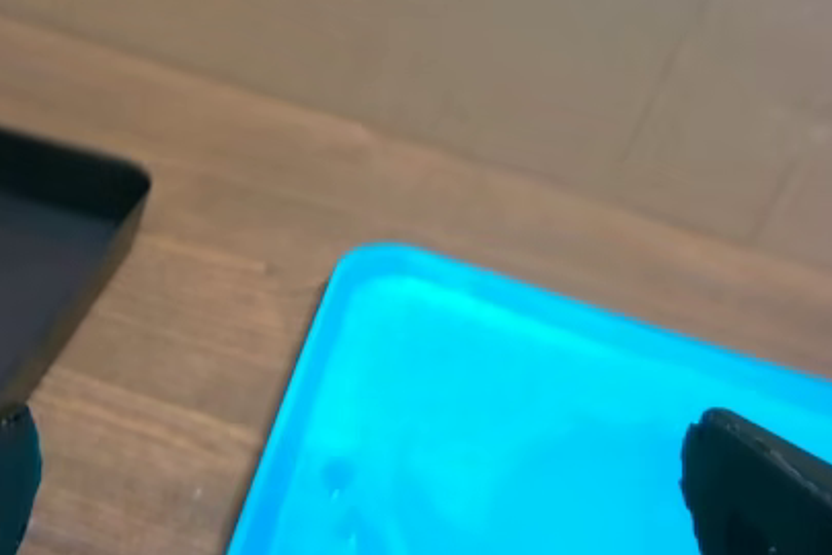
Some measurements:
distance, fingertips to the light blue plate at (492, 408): 27 centimeters.
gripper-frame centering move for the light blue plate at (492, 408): Right: 7 centimeters, down: 18 centimeters.
